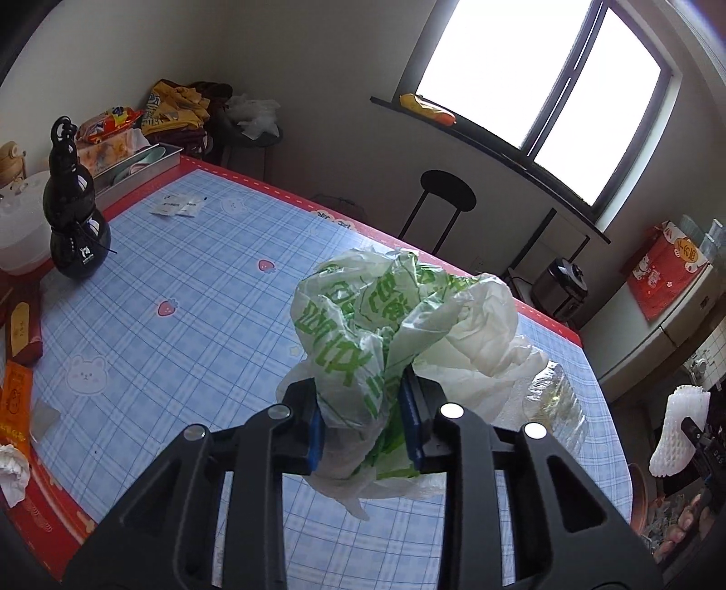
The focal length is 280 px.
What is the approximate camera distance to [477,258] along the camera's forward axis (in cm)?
147.3

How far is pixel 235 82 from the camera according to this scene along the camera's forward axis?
0.914 meters

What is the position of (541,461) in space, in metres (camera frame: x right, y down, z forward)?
(0.045, 0.043, 0.050)

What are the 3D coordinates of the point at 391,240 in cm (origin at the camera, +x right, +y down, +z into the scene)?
(5.7, -10.4, 57.0)

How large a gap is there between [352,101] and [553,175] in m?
1.125

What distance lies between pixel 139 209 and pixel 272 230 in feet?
0.902

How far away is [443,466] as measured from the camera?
0.064 m

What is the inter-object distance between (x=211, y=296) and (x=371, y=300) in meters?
0.291

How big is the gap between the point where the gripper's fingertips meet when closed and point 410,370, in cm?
3.7

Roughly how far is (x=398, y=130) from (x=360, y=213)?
435 mm

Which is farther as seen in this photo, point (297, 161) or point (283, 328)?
point (297, 161)

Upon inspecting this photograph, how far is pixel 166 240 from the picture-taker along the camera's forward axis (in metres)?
0.359

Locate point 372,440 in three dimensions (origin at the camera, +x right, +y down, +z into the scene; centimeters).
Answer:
(0.3, 5.3, 8.9)

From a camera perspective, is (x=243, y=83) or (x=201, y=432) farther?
(x=243, y=83)

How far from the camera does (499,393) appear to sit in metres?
0.113

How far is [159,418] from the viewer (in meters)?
0.202

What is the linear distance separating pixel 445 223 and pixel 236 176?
3.480ft

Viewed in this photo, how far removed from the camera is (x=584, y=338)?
1.480 m

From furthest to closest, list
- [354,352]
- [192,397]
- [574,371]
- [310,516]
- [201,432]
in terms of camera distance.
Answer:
[574,371] > [192,397] > [310,516] > [354,352] > [201,432]

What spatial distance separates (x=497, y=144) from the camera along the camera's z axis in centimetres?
112.8

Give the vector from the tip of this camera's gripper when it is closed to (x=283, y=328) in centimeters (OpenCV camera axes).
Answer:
(-10.0, 1.2, 20.8)

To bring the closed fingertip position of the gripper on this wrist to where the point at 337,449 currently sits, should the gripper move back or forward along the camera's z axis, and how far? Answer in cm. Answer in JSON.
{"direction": "back", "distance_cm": 3.9}

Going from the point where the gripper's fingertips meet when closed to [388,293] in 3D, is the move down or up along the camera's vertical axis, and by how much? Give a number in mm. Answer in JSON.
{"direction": "up", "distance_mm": 34}

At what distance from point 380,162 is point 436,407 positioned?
1.249 m

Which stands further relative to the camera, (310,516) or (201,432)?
(310,516)

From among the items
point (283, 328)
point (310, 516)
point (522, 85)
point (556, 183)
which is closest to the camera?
point (310, 516)

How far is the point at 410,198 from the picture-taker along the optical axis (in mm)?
1271
